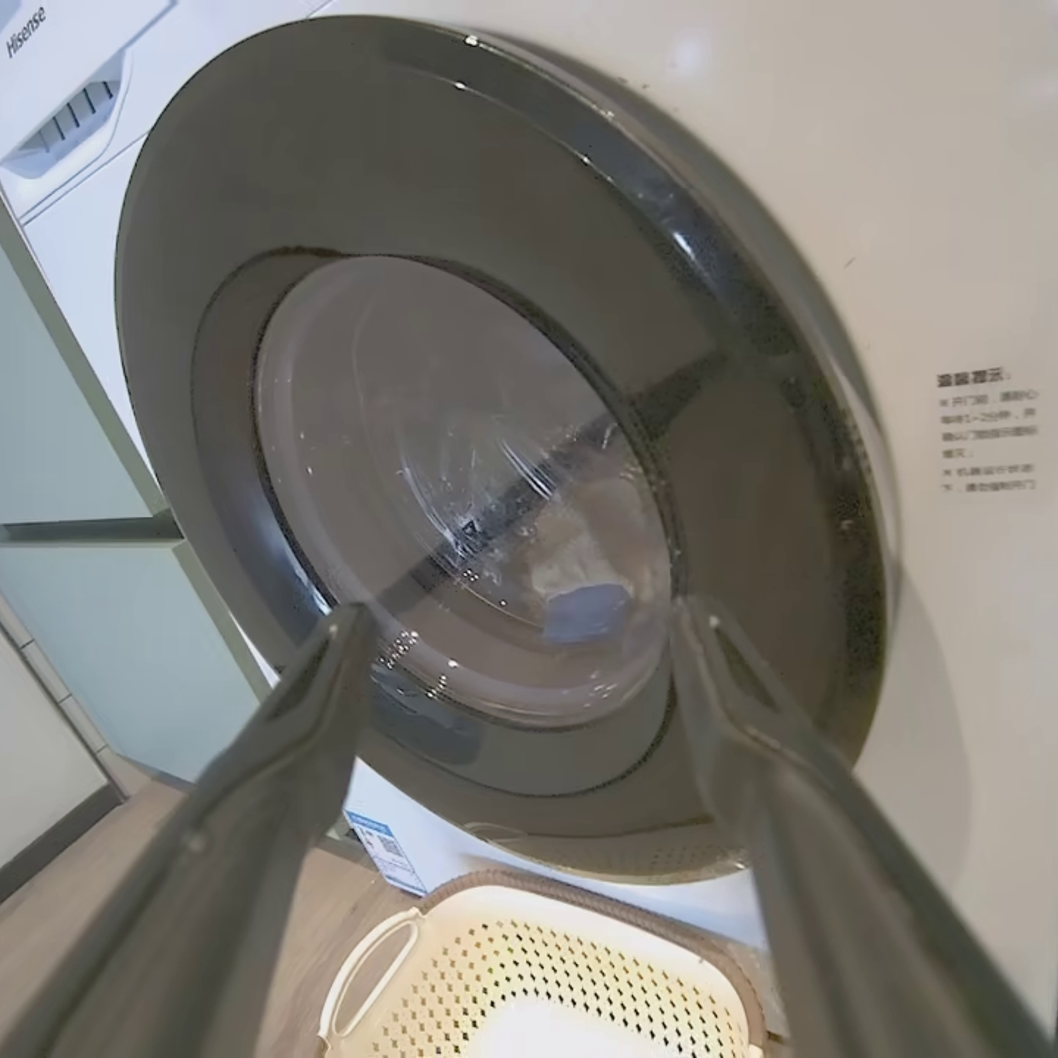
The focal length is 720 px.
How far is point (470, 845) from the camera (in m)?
0.603
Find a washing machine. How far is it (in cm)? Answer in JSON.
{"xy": [597, 284], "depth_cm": 26.0}
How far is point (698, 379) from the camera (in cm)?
25.5
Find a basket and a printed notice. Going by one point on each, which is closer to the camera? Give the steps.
Basket: at (538, 972), depth ~ 59.5 cm
Printed notice: at (982, 401), depth ~ 23.5 cm
Depths: 23.5 < 59.5
Closer to the camera: printed notice
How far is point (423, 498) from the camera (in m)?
0.429
